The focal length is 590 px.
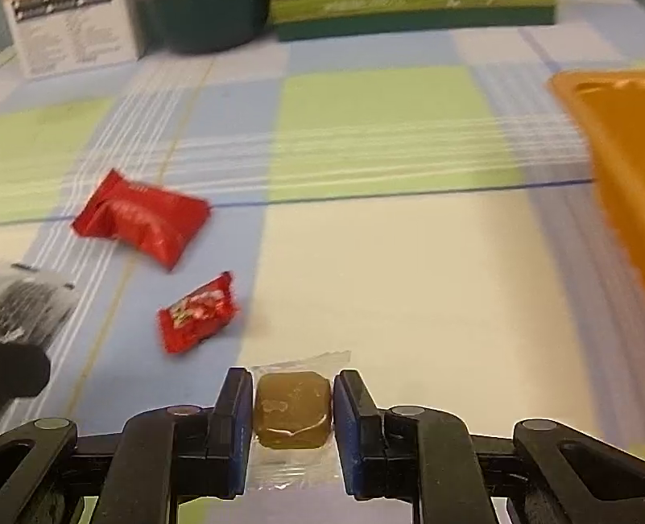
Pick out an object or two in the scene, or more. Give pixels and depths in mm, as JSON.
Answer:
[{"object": "small brown candy", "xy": [292, 410], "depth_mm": 129}]

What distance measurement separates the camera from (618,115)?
293 mm

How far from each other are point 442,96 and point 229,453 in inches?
14.88

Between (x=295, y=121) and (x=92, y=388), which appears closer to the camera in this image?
(x=92, y=388)

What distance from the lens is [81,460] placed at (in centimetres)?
8.4

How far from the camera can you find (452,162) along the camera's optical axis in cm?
35.6

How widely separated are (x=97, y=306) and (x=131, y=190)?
0.067 m

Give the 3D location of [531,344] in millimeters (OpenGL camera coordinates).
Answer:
(89, -35, -246)

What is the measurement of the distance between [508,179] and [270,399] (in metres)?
0.251

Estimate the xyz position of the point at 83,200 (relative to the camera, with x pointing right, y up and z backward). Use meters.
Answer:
(-0.155, 0.039, -0.370)

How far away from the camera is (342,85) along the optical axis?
0.451m

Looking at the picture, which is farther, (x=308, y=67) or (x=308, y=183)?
(x=308, y=67)

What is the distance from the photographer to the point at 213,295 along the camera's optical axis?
26.6cm

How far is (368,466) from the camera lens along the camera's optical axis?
9.4 centimetres

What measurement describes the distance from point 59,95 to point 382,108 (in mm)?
310

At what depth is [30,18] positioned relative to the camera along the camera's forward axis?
0.525 m

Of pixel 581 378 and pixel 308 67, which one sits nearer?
pixel 581 378

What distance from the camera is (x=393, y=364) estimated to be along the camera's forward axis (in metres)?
0.248
